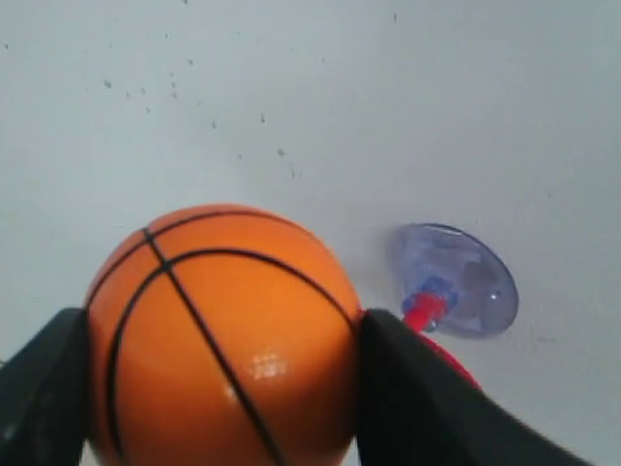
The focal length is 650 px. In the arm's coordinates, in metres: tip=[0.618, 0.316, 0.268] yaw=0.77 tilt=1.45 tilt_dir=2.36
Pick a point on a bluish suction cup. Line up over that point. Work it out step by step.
Bluish suction cup: at (442, 262)
Where the gripper would land: (224, 356)
Offset right in the image ~ 0.061 m
Offset up in the image ~ 0.073 m
Image right, in the arm's axes = (cos(yaw), sin(yaw)) = (cos(0.77), sin(0.77)) = (0.718, 0.696)
Image up, in the arm's axes = (-sin(yaw), cos(yaw)) = (-0.696, 0.718)
Move = offset right * image right + offset up * image up = 0.061 * (0.718, 0.696) + 0.073 * (-0.696, 0.718) = (-0.007, 0.095) m
New position = tip + move = (0.618, 0.316) + (-0.007, 0.095) = (0.611, 0.411) m
Length of the move = sqrt((-0.007)**2 + 0.095**2) = 0.095 m
Lined up before moving (within 0.02 m)? 0.095 >= 0.02, so no
